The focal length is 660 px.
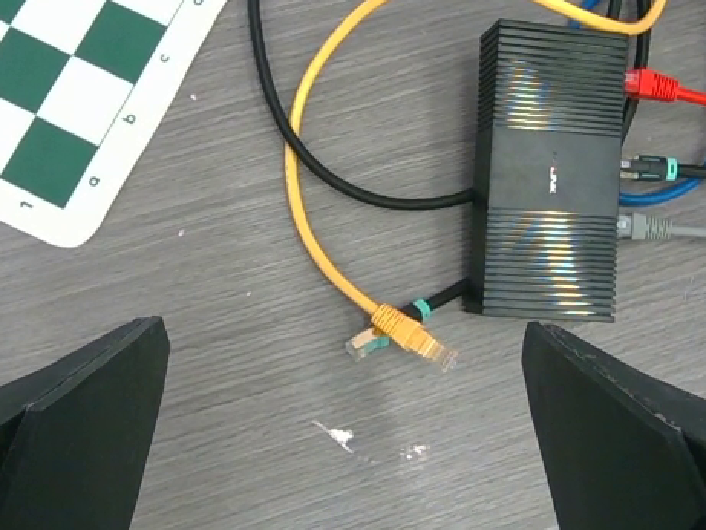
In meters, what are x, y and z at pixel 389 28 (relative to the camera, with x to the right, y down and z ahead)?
(0.020, -0.129, 0.357)

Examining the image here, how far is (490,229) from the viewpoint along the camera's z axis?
0.30 m

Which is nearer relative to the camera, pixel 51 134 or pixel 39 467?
pixel 39 467

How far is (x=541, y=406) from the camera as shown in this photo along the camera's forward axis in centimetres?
13.8

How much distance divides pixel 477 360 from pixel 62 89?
254 mm

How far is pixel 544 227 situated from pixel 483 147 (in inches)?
1.88

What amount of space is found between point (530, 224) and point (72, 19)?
25.9 cm

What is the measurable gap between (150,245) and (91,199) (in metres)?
0.04

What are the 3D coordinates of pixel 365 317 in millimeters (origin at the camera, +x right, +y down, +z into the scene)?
(6, 26, 331)

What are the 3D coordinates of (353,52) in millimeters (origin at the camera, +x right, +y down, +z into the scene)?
(0, -114, 354)

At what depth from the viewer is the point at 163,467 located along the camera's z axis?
1.031ft

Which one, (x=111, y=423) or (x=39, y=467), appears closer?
(x=39, y=467)

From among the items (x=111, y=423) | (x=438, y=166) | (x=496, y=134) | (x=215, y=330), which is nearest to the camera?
(x=111, y=423)

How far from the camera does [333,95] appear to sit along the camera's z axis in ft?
1.14

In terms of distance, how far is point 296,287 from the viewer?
0.33 meters

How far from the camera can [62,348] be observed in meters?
0.32

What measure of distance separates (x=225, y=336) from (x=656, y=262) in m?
0.23

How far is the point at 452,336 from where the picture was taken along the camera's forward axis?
0.33m

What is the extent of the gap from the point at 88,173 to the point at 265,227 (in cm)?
9.4

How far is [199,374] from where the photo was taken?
32.2 cm

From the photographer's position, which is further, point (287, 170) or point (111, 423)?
point (287, 170)

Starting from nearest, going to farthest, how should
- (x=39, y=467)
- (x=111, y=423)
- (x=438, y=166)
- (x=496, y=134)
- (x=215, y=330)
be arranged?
1. (x=39, y=467)
2. (x=111, y=423)
3. (x=496, y=134)
4. (x=215, y=330)
5. (x=438, y=166)

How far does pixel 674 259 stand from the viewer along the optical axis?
34.6 cm
